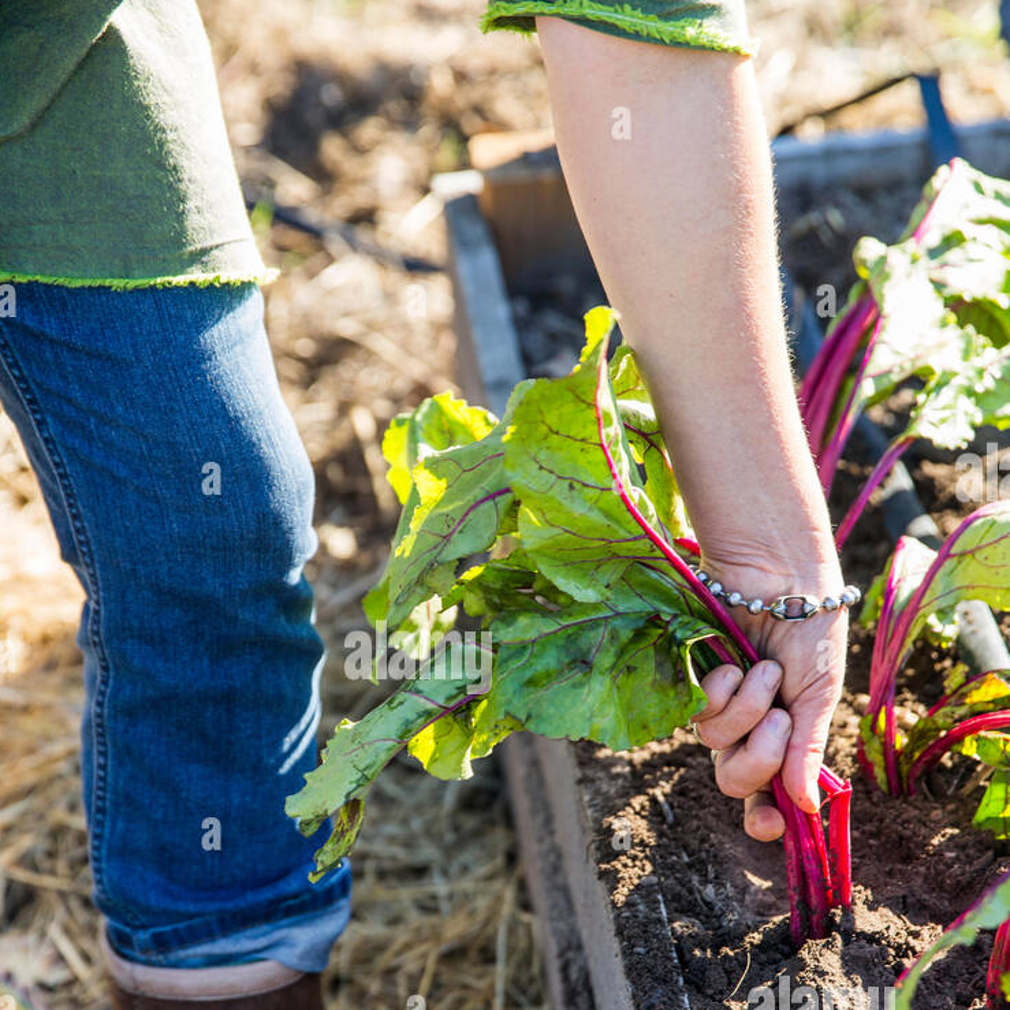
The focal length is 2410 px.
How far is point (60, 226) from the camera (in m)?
1.25
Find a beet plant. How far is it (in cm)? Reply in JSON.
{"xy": [551, 604], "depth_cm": 138.4}
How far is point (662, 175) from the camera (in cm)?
115.8
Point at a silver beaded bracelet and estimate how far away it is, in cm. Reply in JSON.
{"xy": [781, 600], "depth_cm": 125.4}
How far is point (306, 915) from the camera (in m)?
1.45
